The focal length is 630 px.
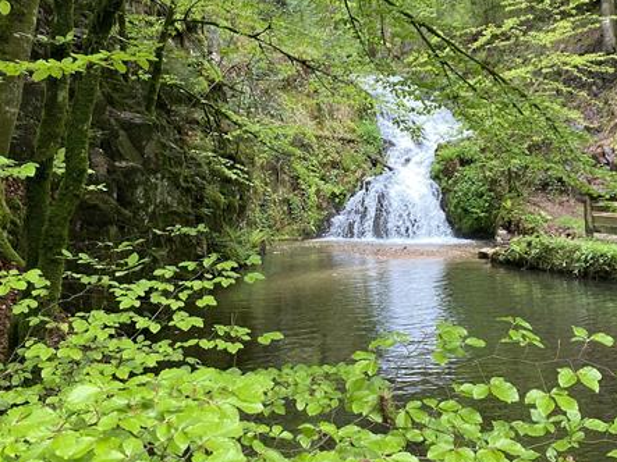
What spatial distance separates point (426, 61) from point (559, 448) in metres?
2.15

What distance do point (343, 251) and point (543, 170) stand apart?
1447 cm

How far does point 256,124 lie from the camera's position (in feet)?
30.7

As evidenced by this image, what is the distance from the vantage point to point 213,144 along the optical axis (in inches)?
438

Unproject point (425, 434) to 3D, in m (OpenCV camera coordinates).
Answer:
(0.39, 0.67, 2.08)

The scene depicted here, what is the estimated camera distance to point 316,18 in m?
6.41

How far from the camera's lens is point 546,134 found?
127 inches

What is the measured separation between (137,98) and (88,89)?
241 inches

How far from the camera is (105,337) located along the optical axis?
3319 mm

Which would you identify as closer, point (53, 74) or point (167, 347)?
point (53, 74)

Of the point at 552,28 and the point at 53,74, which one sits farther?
the point at 552,28

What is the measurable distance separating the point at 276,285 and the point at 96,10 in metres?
9.71

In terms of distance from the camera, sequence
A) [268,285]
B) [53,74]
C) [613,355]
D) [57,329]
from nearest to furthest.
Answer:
[53,74] < [57,329] < [613,355] < [268,285]

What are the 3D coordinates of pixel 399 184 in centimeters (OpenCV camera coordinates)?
(318, -164, 2189)

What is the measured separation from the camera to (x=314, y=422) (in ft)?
18.8

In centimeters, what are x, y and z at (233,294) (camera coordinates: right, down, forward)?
(-141, 120, 1230)

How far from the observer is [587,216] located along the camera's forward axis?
13692 mm

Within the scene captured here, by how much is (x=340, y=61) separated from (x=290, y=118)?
16345 mm

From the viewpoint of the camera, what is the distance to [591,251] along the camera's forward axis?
1200cm

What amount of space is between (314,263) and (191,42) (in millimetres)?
5887

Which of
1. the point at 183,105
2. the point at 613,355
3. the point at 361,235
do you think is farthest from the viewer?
the point at 361,235

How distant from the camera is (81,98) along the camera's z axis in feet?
11.2

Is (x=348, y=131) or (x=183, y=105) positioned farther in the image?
(x=348, y=131)
